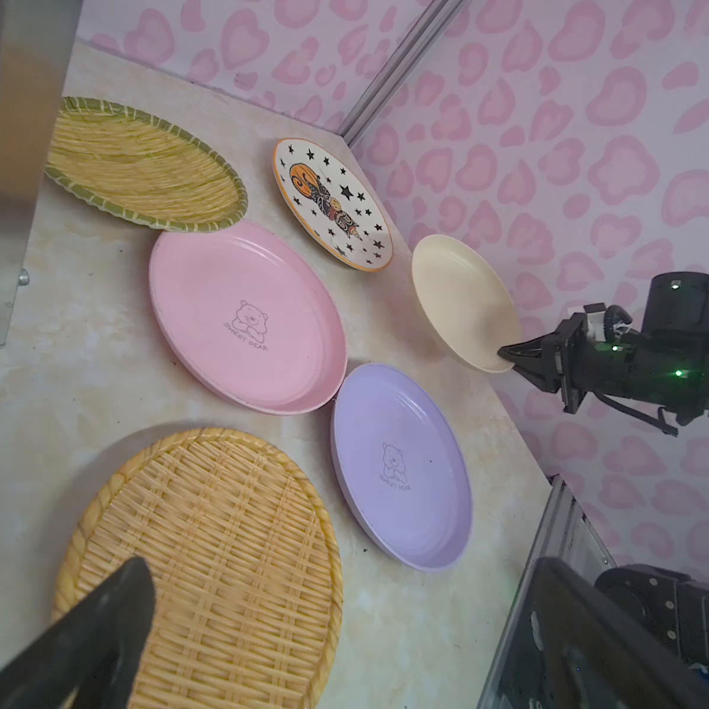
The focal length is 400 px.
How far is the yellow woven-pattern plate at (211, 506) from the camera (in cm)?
25.1
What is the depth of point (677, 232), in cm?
56.4
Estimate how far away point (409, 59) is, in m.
0.704
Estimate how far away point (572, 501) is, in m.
0.682
